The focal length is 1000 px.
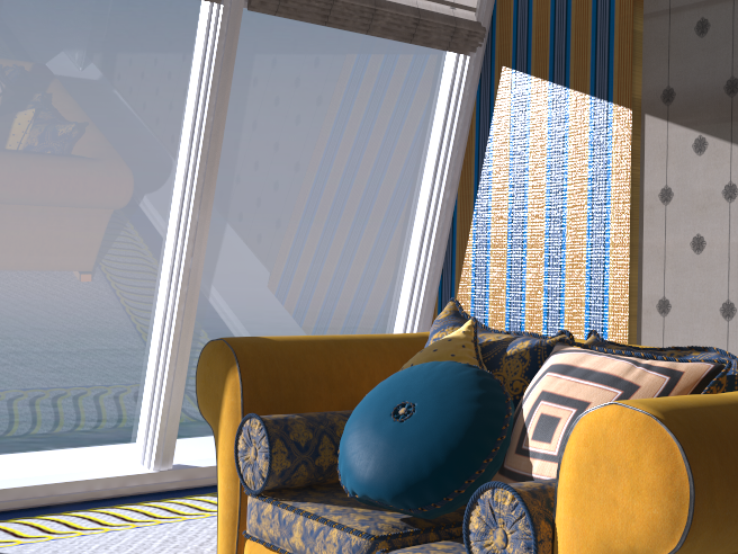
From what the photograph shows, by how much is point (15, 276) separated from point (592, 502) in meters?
25.4

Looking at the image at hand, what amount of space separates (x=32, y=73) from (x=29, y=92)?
0.51 metres

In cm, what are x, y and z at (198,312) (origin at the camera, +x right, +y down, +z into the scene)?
(-475, 98, 2796)

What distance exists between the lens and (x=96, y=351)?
87.6 feet

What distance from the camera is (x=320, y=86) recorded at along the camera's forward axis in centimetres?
2927

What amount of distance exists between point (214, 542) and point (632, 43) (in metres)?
2.73

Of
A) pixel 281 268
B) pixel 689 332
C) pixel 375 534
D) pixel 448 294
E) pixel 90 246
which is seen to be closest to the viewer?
pixel 375 534

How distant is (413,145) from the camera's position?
3025cm

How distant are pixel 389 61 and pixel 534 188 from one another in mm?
25867

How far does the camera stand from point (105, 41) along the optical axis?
26.5 metres

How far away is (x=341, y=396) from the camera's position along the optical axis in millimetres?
3038

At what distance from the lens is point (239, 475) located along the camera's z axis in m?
2.81

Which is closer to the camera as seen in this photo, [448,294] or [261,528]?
[261,528]

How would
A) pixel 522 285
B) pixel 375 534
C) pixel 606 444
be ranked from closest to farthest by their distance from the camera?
pixel 606 444 → pixel 375 534 → pixel 522 285

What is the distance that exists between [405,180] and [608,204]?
85.0 feet

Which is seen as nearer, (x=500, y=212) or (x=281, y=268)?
(x=500, y=212)

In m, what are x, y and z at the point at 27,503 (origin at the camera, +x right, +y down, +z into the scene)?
(-1.43, 0.95, 4.23)

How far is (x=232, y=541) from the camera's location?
9.43 ft

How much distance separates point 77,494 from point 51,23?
23898mm

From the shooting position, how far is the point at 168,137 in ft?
89.5

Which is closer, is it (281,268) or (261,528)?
(261,528)

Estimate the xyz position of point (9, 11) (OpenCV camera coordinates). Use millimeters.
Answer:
(-9163, -6753, 25290)

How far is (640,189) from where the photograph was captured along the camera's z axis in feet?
14.3
